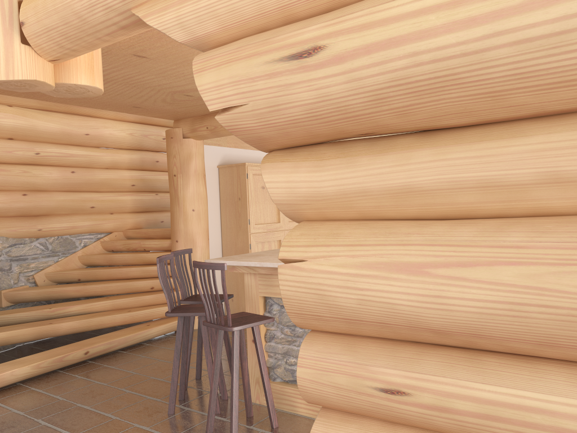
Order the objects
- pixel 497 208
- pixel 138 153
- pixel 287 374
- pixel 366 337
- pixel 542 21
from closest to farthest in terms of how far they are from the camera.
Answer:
pixel 542 21 → pixel 497 208 → pixel 366 337 → pixel 287 374 → pixel 138 153

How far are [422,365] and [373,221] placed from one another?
1.82ft

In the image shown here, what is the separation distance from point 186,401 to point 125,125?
4.95 metres

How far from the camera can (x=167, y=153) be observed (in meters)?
7.33

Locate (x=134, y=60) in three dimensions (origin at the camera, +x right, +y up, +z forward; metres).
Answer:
(-1.35, 1.37, 4.37)

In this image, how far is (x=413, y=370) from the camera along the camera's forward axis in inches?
68.2

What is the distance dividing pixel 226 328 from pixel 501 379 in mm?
2307

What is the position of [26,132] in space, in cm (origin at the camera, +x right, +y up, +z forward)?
(-351, 113, 668)

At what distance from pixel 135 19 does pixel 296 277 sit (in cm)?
178

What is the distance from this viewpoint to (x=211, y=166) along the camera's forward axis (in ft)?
25.7

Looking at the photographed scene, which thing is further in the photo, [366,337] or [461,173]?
[366,337]

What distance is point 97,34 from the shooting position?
2.95m

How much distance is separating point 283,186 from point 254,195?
5722mm

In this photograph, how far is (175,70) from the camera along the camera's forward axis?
473cm

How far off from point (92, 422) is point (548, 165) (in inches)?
157

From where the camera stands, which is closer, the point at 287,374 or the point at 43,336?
the point at 287,374

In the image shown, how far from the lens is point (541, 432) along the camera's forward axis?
1480 mm

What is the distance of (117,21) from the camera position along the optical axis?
9.17 ft

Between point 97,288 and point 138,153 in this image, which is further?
point 138,153

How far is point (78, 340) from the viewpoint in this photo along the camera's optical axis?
6825mm

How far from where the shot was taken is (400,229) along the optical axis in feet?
5.82

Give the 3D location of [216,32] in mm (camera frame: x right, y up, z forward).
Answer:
(-332, 848, 2309)

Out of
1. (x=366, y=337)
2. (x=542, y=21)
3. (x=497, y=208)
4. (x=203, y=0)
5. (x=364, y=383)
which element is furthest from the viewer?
(x=203, y=0)
